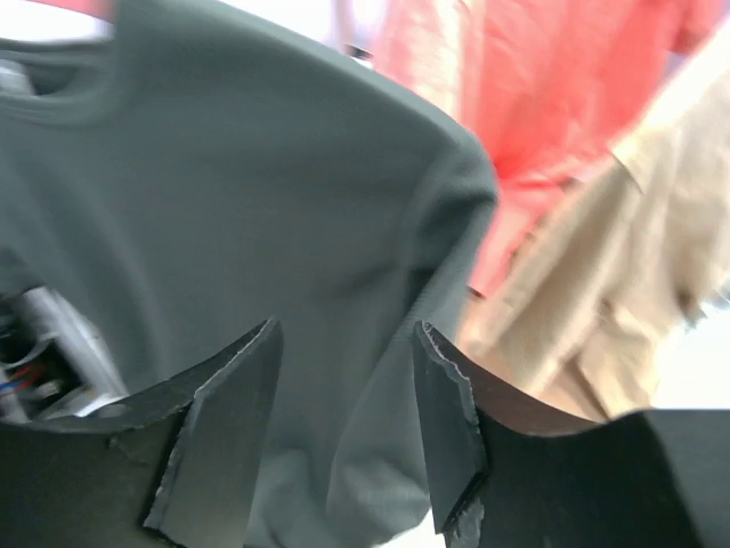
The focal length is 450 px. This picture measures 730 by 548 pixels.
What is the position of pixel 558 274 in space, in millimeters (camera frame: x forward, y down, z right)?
(302, -4, 131)

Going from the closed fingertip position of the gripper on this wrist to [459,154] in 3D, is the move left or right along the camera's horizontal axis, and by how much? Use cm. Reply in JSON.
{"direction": "right", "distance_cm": 3.5}

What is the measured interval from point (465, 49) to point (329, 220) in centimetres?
22.9

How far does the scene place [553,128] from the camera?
0.548 meters

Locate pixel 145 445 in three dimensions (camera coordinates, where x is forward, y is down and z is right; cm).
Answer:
(6.3, 2.4, -3.1)

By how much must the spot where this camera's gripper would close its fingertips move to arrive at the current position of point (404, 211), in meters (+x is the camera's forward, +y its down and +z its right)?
(0.006, -0.040, 0.020)

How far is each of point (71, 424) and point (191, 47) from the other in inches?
5.11

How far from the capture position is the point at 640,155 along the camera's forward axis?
0.237 metres

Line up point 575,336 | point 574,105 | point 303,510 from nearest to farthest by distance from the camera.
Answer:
1. point 575,336
2. point 303,510
3. point 574,105

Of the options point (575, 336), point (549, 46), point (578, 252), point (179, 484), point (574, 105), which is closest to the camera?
point (179, 484)

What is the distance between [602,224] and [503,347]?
0.491 ft

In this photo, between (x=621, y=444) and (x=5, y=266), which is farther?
(x=5, y=266)

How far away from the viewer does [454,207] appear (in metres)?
0.144

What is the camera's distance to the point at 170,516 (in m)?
0.073

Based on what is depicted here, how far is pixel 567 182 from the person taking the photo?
59.9cm

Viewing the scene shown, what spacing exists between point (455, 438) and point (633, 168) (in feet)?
0.706

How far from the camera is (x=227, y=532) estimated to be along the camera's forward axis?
0.102 m

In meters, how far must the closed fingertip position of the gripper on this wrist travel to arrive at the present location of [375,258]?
0.040

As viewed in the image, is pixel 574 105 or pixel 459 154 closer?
pixel 459 154

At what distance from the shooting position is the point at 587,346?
1.383ft

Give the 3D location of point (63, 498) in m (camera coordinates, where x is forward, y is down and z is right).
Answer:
(0.051, 0.025, -0.035)

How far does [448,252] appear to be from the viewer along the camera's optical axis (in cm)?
15.7

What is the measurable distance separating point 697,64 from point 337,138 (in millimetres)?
206

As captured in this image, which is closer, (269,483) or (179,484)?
(179,484)

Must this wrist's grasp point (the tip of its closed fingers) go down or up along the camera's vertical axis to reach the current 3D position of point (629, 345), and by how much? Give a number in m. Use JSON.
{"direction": "down", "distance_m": 0.043}

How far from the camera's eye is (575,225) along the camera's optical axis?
27.0cm

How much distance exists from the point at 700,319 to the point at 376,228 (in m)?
0.495
